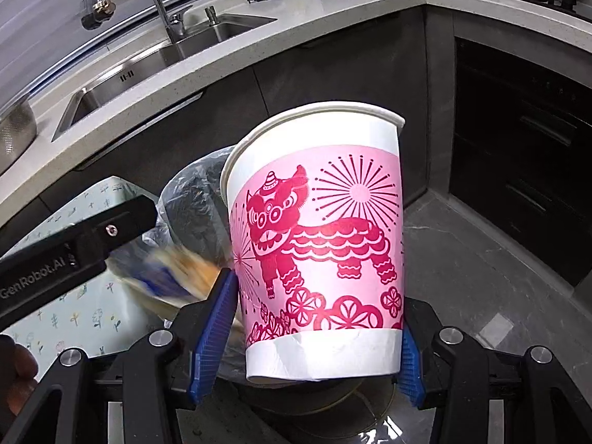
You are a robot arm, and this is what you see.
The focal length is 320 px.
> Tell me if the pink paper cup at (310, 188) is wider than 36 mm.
yes
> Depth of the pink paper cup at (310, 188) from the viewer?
9.1 cm
